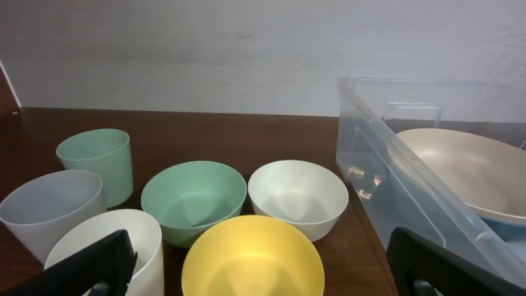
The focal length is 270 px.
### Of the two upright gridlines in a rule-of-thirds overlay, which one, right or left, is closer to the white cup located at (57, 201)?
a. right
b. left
b

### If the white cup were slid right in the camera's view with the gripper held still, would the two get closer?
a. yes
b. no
a

